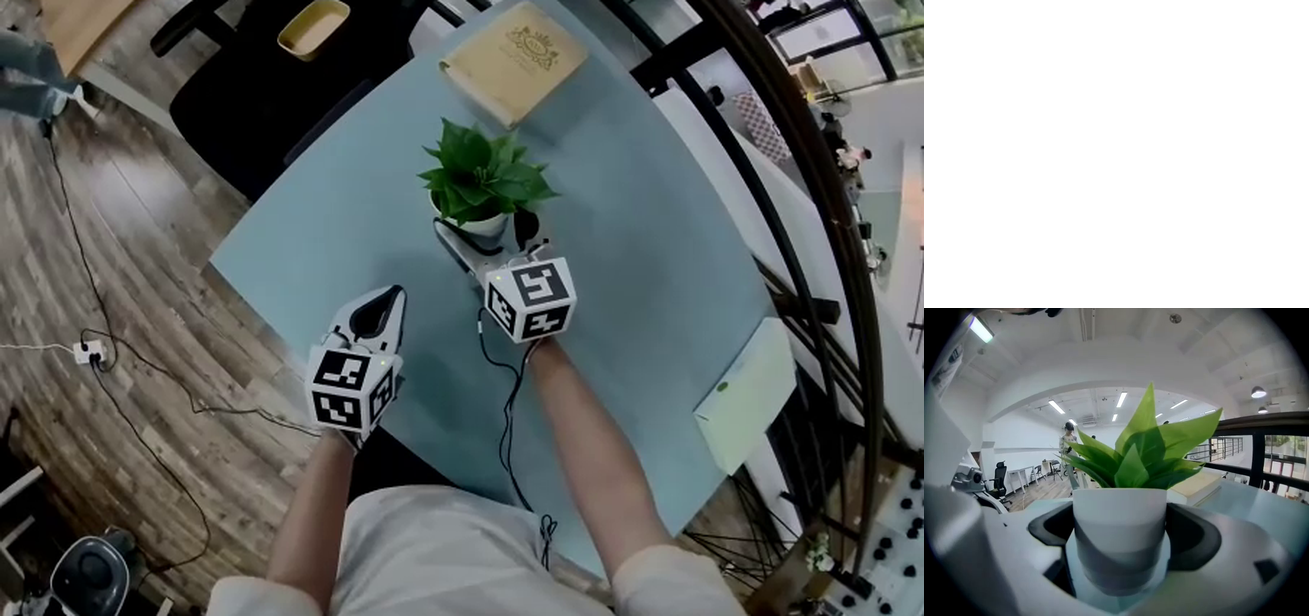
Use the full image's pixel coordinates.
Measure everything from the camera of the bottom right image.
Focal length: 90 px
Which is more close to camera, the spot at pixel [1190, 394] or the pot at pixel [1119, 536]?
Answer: pot at pixel [1119, 536]
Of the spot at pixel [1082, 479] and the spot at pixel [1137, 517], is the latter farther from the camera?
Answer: nope
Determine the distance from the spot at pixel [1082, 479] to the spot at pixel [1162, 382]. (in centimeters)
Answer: 244
